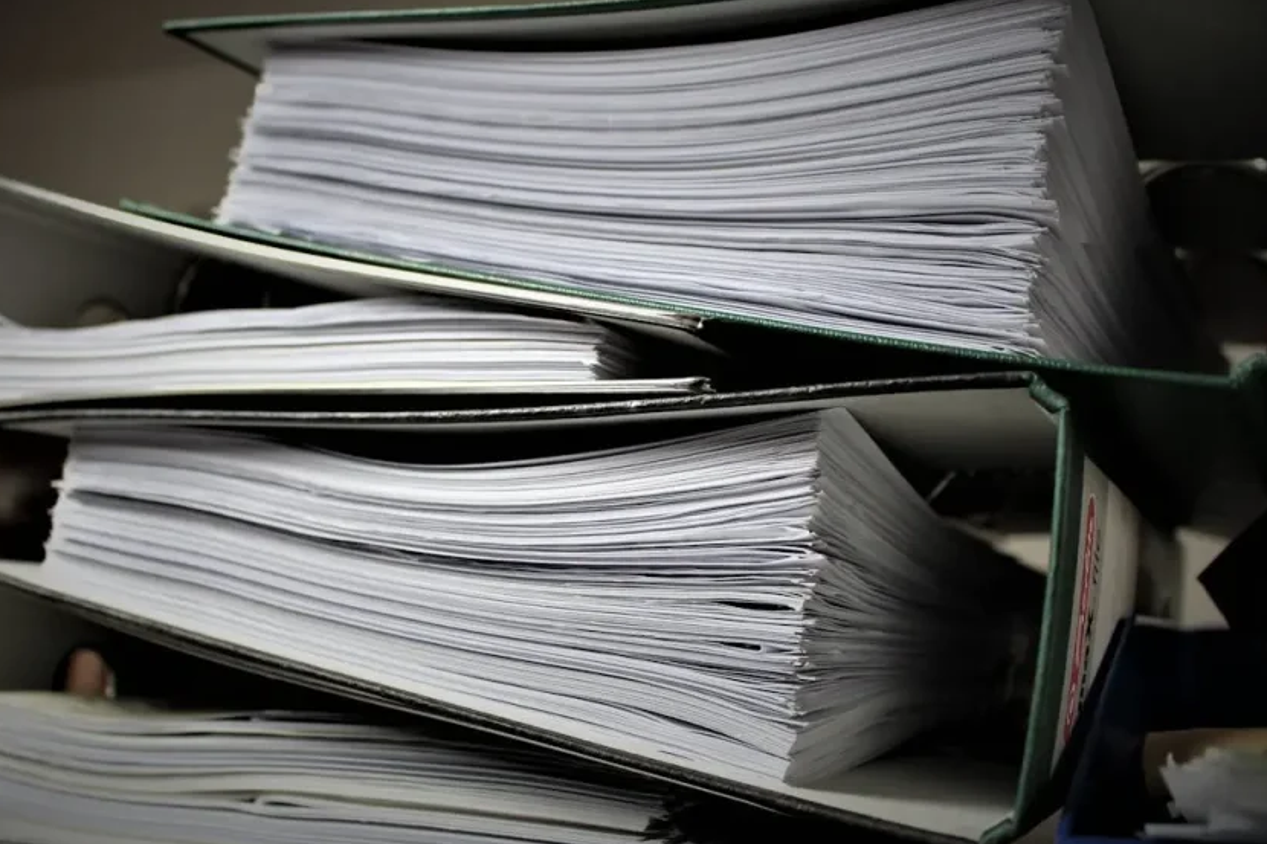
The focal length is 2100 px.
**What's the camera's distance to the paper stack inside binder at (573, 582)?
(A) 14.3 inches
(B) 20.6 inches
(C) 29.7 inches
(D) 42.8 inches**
(B) 20.6 inches

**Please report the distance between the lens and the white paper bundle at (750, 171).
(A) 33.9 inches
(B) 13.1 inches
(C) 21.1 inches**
(C) 21.1 inches

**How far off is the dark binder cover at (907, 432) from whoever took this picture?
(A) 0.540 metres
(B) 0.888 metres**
(A) 0.540 metres

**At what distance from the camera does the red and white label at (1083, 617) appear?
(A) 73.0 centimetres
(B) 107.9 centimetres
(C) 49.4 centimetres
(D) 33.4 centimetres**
(C) 49.4 centimetres

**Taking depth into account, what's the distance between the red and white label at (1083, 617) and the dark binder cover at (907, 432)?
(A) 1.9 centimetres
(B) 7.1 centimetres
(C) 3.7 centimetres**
(B) 7.1 centimetres

